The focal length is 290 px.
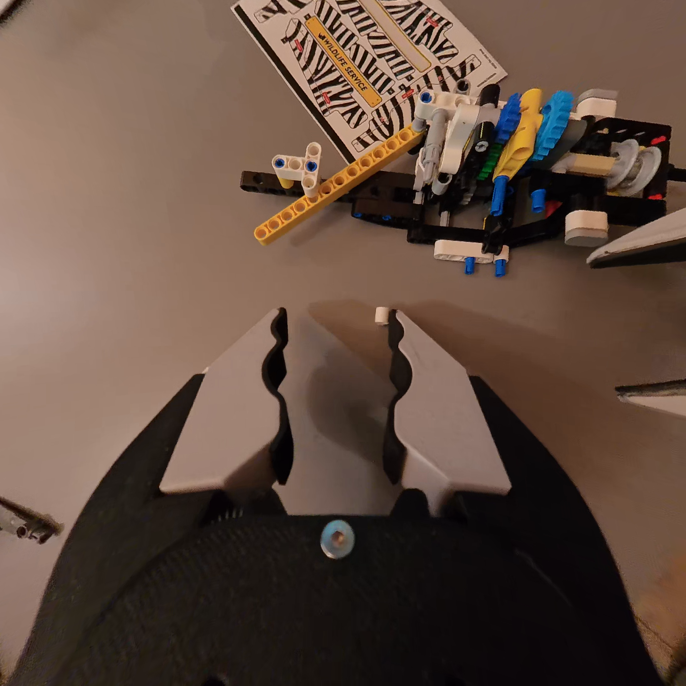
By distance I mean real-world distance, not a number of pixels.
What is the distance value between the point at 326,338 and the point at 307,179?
0.082 m

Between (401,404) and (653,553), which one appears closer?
(401,404)

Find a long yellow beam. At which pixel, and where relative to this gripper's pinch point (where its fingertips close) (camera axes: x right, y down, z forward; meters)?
(350, 177), offset (0.004, -0.070, -0.006)

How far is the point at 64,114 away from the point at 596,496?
39.1cm

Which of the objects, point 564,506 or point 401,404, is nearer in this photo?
point 564,506

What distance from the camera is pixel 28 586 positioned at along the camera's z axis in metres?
0.165

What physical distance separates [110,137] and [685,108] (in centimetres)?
34.3

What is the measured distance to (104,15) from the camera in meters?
0.192

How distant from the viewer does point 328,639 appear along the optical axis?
4.0 centimetres

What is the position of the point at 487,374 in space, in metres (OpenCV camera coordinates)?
(0.080, 0.017, 0.159)

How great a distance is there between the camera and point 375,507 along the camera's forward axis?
0.514 ft

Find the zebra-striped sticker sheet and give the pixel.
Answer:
[364, 59]

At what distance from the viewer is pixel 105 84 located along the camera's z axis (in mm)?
188

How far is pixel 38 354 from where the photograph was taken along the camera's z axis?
0.176 m

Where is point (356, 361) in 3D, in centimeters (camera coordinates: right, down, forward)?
(0.8, 1.1, 16.4)

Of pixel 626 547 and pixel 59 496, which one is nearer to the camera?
pixel 626 547

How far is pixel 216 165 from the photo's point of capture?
17.9cm

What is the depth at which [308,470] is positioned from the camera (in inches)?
6.33

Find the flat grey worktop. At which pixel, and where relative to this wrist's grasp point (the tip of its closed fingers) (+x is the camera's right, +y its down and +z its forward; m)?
[111,186], offset (-0.146, -0.085, 0.030)

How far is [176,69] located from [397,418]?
25.5cm
